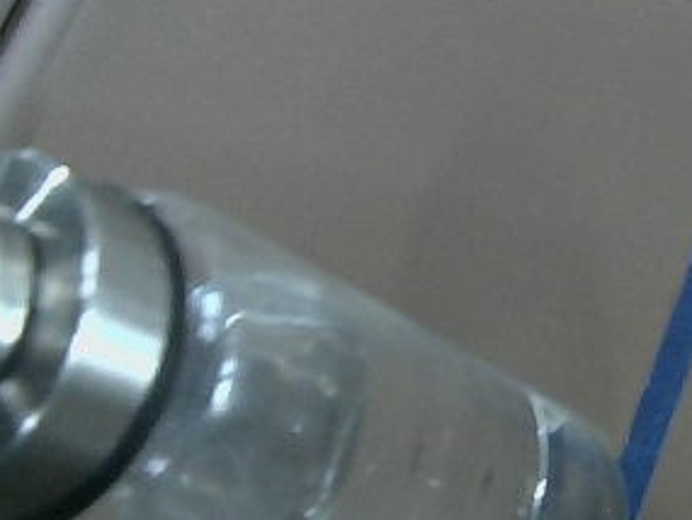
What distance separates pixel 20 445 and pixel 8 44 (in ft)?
1.182

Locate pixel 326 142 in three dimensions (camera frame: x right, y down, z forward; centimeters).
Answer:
(-0.6, -3.8, 36.3)

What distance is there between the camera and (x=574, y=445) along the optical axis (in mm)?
253

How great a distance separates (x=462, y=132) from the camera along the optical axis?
33.3cm

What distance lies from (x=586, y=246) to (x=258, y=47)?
15.4 centimetres

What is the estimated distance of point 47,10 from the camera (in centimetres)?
47.2

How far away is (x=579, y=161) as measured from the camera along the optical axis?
30.6 centimetres

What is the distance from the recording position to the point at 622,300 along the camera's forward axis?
28.5 centimetres

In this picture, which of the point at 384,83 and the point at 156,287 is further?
the point at 384,83

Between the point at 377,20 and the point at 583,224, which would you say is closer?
the point at 583,224

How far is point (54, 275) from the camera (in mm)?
152

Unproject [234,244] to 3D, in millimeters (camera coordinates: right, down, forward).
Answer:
(-17, -3, 179)

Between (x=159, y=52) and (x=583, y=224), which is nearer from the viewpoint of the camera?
(x=583, y=224)

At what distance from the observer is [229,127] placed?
15.38 inches

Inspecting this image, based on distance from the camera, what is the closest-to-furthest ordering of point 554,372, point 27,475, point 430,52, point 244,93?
point 27,475 → point 554,372 → point 430,52 → point 244,93

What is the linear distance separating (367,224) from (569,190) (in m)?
0.066

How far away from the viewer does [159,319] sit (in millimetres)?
157

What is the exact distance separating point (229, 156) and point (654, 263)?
160 mm

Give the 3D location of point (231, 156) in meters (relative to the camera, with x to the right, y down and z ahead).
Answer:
(-0.037, -0.035, 0.385)

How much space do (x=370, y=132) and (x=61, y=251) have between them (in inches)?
8.20

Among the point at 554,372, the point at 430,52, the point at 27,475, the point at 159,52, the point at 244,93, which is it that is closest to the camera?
the point at 27,475

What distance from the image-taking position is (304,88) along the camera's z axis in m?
0.377

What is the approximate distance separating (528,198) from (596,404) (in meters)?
0.064
